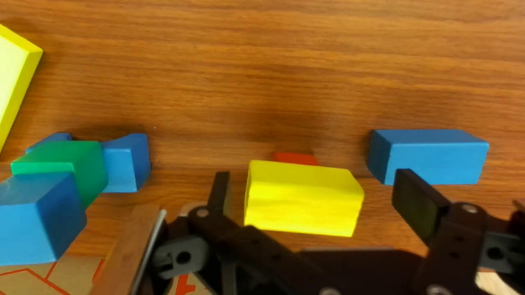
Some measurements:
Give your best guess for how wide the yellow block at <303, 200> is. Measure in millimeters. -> Roughly 38 millimeters
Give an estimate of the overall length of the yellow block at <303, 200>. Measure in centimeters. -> Roughly 6.1 centimeters
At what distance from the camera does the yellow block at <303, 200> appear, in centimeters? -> Roughly 15.5 centimeters
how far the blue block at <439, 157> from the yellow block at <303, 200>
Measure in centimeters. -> Roughly 8.8 centimeters
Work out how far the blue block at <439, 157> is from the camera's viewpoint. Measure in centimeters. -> Roughly 17.7 centimeters
